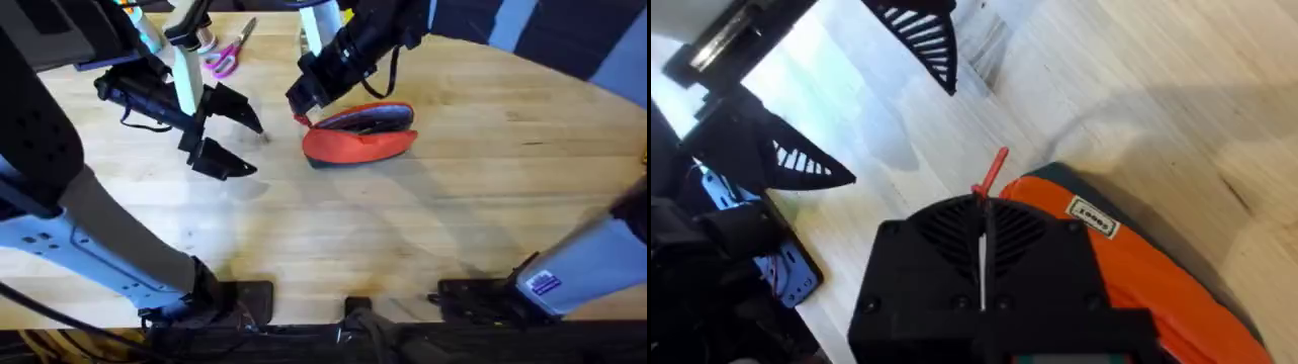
**Could you check if the surface at <883, 144> is closer to the camera than 0.2 m? Yes or no?**
No.

**Which of these is closer to the viewer: the surface at <1144, 251> or the surface at <1104, 125>?**
The surface at <1144, 251>.

**What distance separates the surface at <826, 186> from the camera in meters?**
0.273 m.

